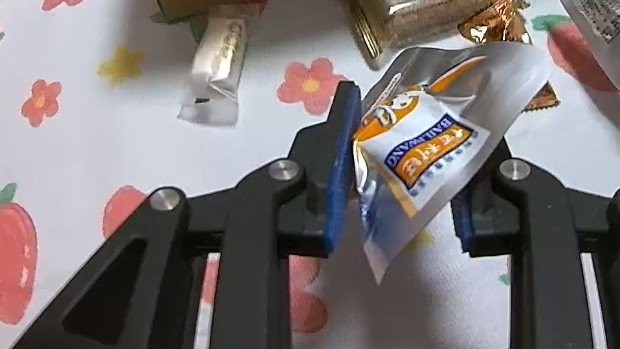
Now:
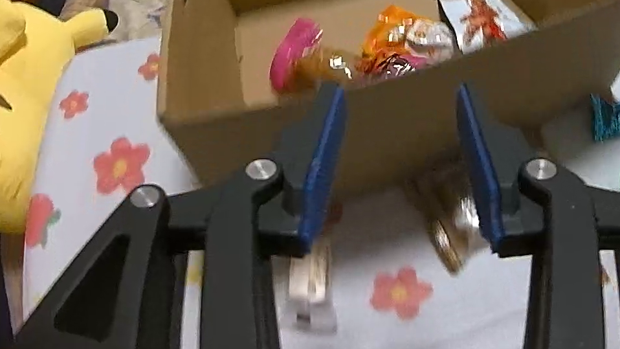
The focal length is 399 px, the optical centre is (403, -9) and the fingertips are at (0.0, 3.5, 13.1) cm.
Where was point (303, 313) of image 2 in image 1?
[203, 96]
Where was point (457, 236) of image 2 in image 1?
[380, 24]
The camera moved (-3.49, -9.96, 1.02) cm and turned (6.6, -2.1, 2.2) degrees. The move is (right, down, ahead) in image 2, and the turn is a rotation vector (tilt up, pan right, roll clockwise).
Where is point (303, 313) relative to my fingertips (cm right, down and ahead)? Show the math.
Match in image 1: (203, 96)
Lens distortion: too large to triangulate
Depth ≈ 15.9 cm
Right of the camera ≈ -5.5 cm
Down from the camera ≈ 17.5 cm
From the fingertips = (right, down, depth) - fingertips = (-5.5, 17.5, 15.9) - (0.0, 3.5, 13.1) = (-5.5, 14.0, 2.8) cm
Between the fingers? no
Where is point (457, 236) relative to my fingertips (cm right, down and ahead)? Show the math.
Match in image 1: (380, 24)
Lens distortion: too large to triangulate
Depth ≈ 19.6 cm
Right of the camera ≈ 3.1 cm
Down from the camera ≈ 14.0 cm
From the fingertips = (right, down, depth) - fingertips = (3.1, 14.0, 19.6) - (0.0, 3.5, 13.1) = (3.1, 10.5, 6.5) cm
Between the fingers? no
